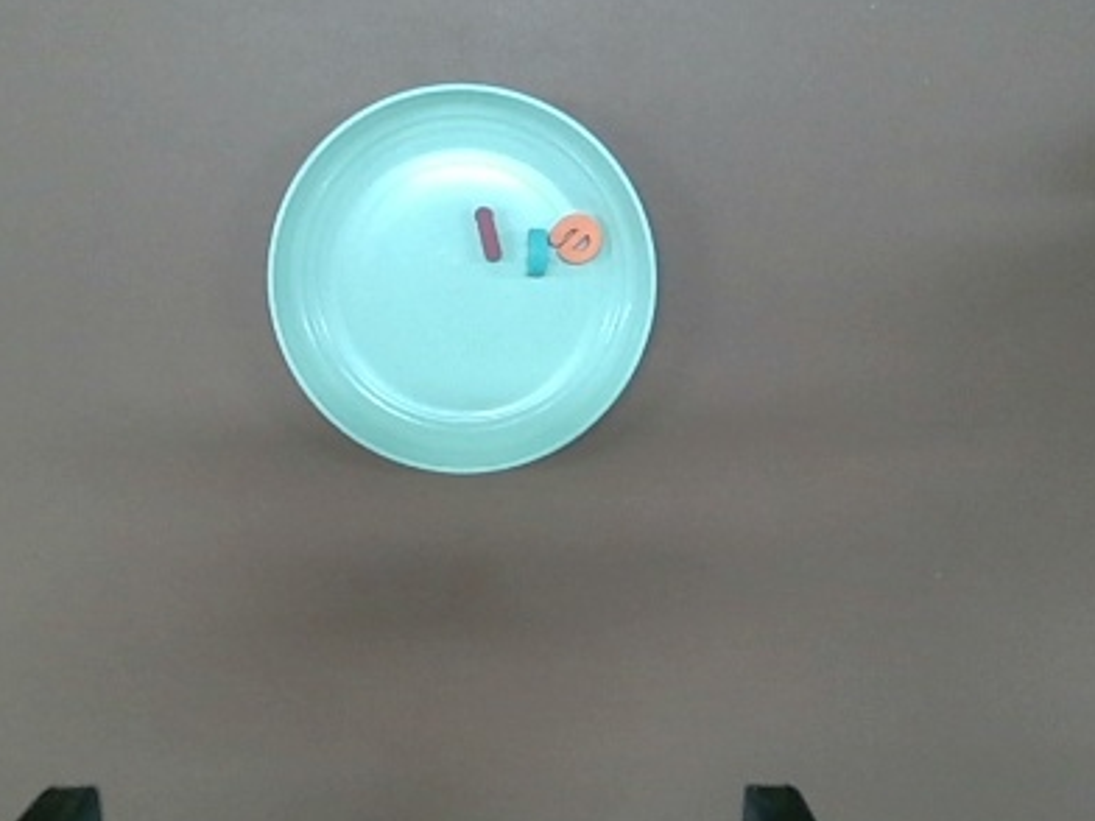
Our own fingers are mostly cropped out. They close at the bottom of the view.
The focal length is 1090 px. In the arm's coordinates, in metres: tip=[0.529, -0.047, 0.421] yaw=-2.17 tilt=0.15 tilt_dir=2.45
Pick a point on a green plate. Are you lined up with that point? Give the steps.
Green plate: pixel (459, 361)
Where the gripper would land: (485, 334)
Error right in the picture: about -0.014 m
Error up in the picture: about -0.015 m
Picture right, in the arm's axes = (cos(yaw), sin(yaw)) = (cos(-2.17), sin(-2.17)) = (-0.564, -0.826)
Picture up, in the arm's axes = (-sin(yaw), cos(yaw)) = (0.826, -0.564)
Move = error right * picture right + error up * picture up = -0.014 * (-0.564, -0.826) + (-0.015) * (0.826, -0.564) = (-0.004, 0.020) m
New position = tip + move = (0.529, -0.047) + (-0.004, 0.020) = (0.525, -0.027) m
Length of the move = sqrt((-0.004)^2 + 0.020^2) = 0.02040 m
Lined up (within 0.02 m)? 0.02040 >= 0.02, so no
